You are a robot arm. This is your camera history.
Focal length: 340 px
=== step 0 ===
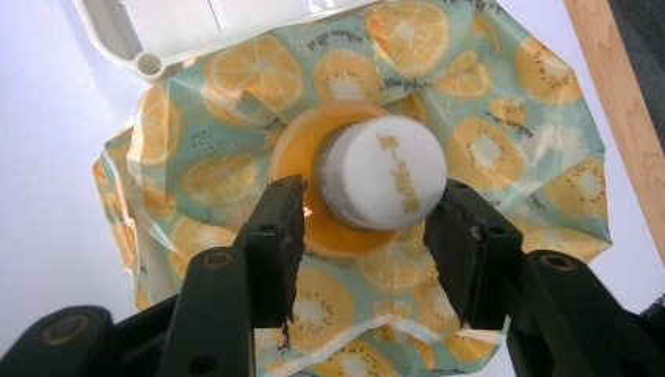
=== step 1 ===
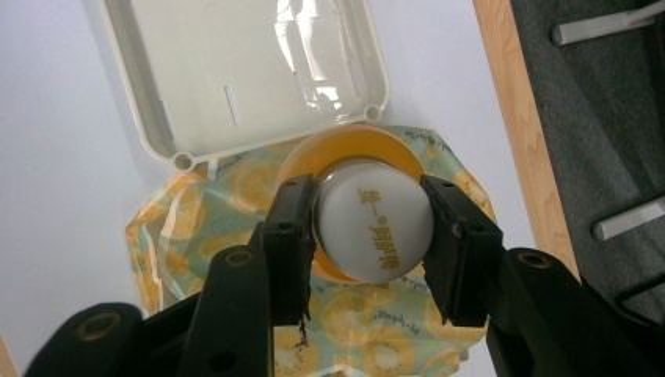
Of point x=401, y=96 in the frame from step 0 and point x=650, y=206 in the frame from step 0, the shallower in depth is point x=401, y=96 in the frame from step 0.
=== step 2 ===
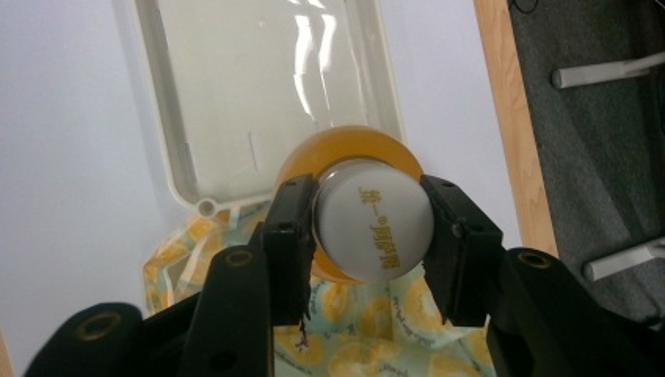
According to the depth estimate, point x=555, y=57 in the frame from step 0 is 19.7 cm from the camera.
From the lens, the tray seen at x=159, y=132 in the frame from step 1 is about 28.1 cm away.
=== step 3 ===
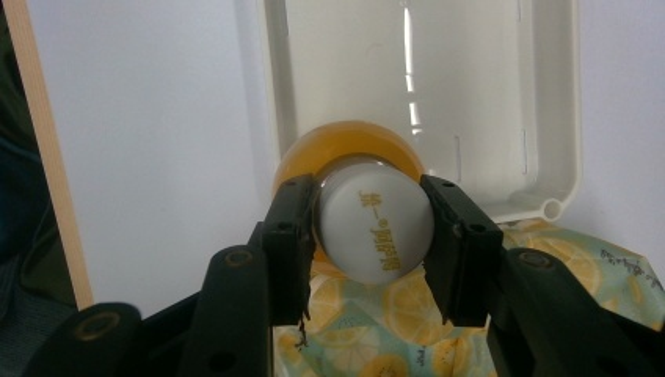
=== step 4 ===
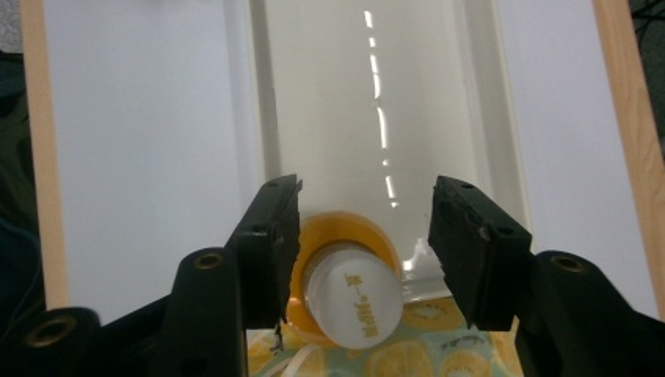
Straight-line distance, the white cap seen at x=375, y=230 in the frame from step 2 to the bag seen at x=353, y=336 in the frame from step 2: 23.6 cm.
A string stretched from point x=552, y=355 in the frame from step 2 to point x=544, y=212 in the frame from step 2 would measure 46.9 cm.
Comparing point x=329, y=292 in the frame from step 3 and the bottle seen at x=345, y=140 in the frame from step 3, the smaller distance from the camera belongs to the bottle seen at x=345, y=140 in the frame from step 3.
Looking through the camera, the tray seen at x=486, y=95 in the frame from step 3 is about 25.7 cm away.
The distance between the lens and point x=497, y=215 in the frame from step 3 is 23.5 cm.
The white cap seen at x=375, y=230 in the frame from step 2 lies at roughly 9.1 cm from the camera.
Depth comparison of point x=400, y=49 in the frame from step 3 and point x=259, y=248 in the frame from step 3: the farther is point x=400, y=49 in the frame from step 3.
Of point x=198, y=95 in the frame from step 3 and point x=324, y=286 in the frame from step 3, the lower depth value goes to point x=324, y=286 in the frame from step 3.
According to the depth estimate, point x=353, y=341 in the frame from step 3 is 26.0 cm from the camera.
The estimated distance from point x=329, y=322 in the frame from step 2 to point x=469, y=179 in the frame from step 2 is 22.0 cm.
